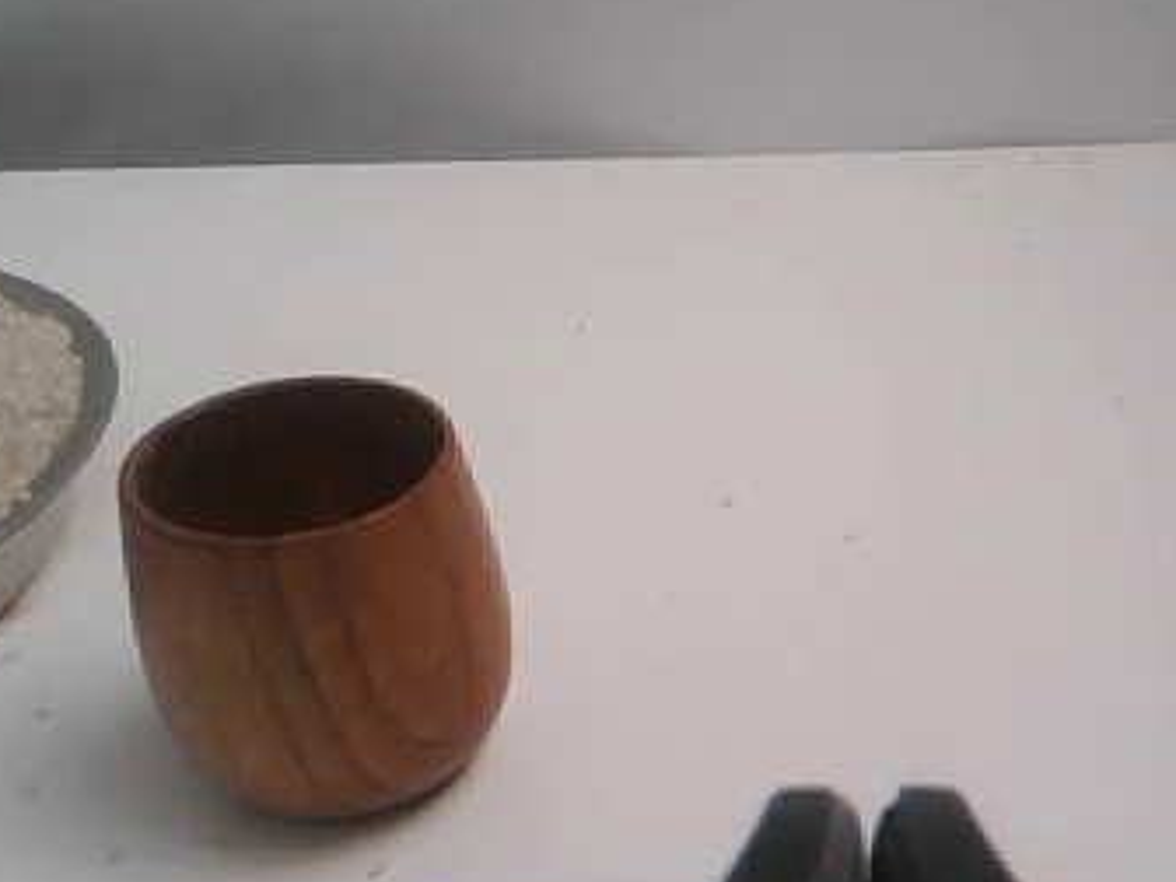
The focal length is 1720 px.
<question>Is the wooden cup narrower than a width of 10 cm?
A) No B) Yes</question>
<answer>B)</answer>
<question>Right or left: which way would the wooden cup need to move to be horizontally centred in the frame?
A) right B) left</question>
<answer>A)</answer>
